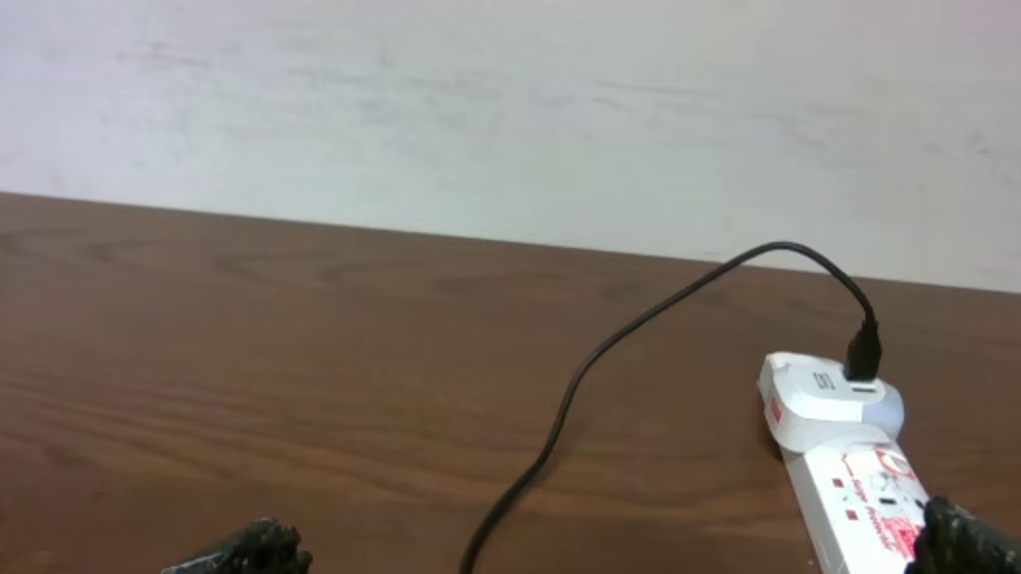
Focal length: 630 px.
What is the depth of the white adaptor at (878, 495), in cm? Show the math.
Physical size ≈ 6.4 cm
Edges: (804, 520), (919, 482)
Size in pixels = sqrt((919 - 804)^2 + (520 - 482)^2) = 121 px
Distance = focal length * physical size / size in pixels = 630 * 6.4 / 121 = 33.3 cm
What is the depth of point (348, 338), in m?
0.442
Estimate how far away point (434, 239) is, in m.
0.606
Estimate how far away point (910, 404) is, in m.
0.431
